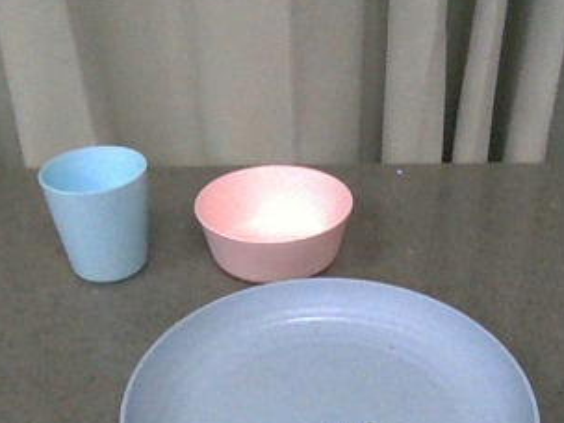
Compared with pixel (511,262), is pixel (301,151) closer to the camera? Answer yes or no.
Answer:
no
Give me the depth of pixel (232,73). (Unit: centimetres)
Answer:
~68.7 centimeters
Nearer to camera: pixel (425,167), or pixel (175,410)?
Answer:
pixel (175,410)
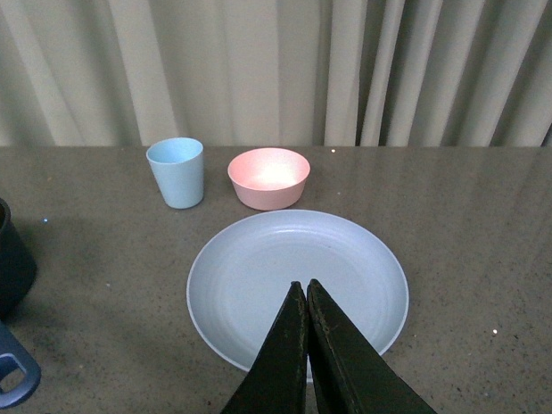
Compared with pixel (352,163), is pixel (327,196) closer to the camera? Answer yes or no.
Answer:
yes
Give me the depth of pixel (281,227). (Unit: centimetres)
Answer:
~45.2 centimeters
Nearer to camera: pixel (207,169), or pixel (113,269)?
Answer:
pixel (113,269)
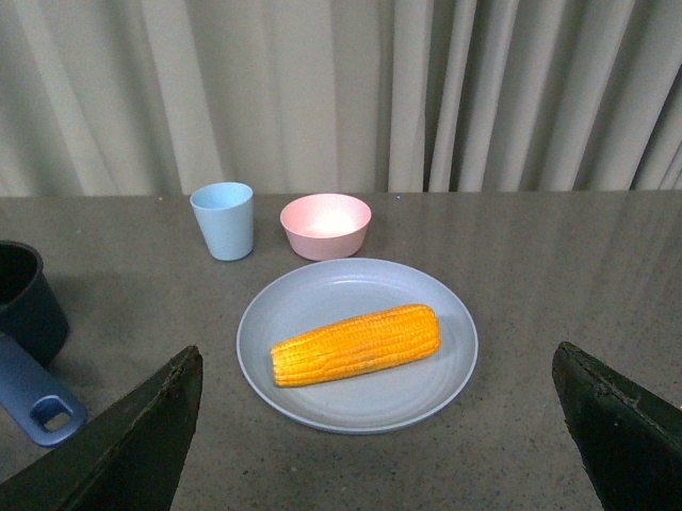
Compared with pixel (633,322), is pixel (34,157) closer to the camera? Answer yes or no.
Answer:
no
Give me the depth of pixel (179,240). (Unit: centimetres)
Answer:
~60.0 centimeters
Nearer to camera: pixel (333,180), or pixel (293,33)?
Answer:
pixel (293,33)
